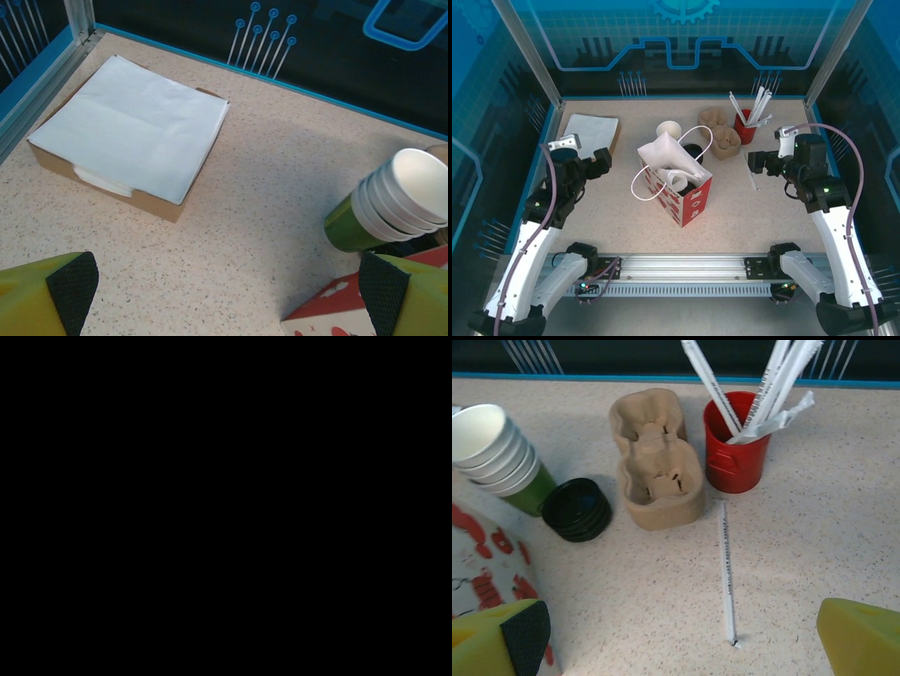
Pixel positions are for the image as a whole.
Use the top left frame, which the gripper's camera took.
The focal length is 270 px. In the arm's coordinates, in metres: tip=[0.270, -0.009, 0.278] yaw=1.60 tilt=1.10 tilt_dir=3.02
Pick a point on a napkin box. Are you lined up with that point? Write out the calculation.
Napkin box: pixel (132, 126)
Going straight down, the gripper lands at: (165, 327)
Error right in the image ≈ -0.079 m
Error up in the image ≈ 0.234 m
Image right, in the arm's axes = (cos(yaw), sin(yaw)) = (cos(1.60), sin(1.60)) = (-0.029, 1.000)
Image up, in the arm's axes = (-sin(yaw), cos(yaw)) = (-1.000, -0.029)
Move = error right × image right + error up × image up = -0.079 × (-0.029, 1.000) + 0.234 × (-1.000, -0.029) = (-0.232, -0.086) m
Target = tip + move = (0.270, -0.009) + (-0.232, -0.086) = (0.038, -0.095) m
Length of the move = √((-0.232)² + (-0.086)²) = 0.247 m
Lined up (within 0.02 m)? 0.247 ≥ 0.02, so no
